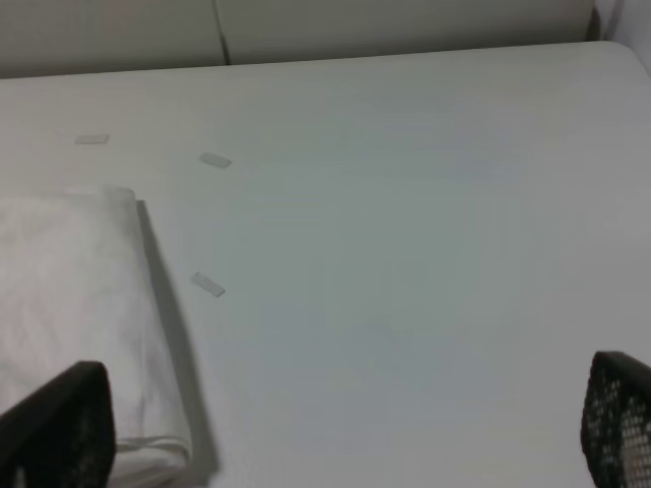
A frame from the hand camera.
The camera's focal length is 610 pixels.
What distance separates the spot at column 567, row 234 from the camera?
44.8 centimeters
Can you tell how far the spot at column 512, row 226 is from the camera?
45.7 centimeters
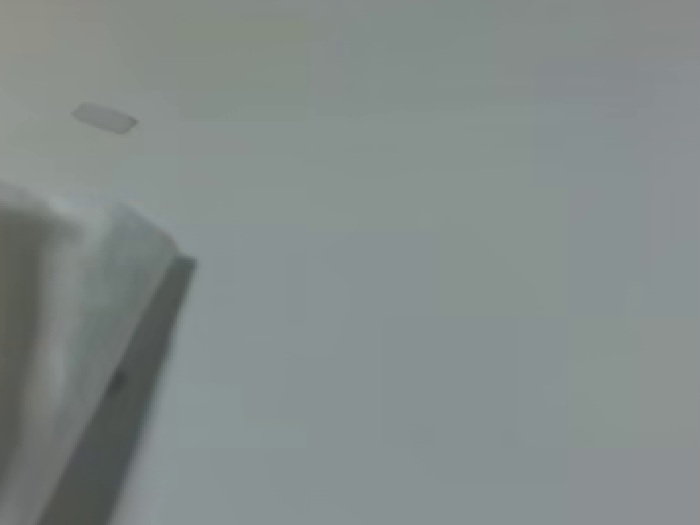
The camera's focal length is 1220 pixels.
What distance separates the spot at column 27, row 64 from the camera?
56.1 centimeters
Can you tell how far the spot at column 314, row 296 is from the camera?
45.4 centimeters
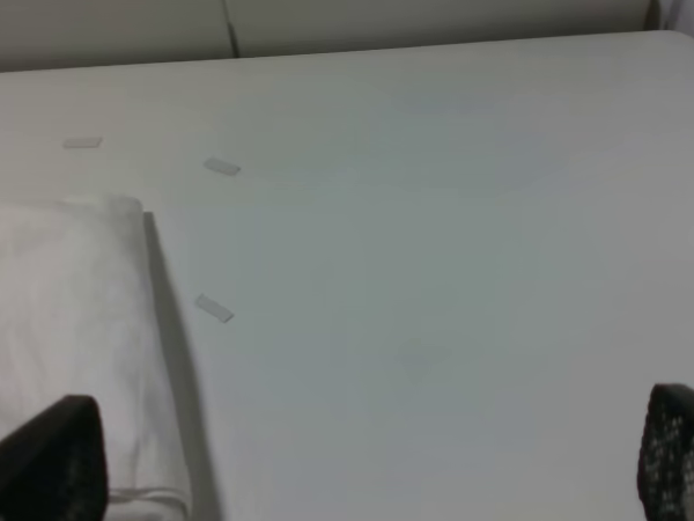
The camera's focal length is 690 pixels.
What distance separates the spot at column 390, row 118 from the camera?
56.0 centimeters
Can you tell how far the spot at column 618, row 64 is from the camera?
58.8 centimeters
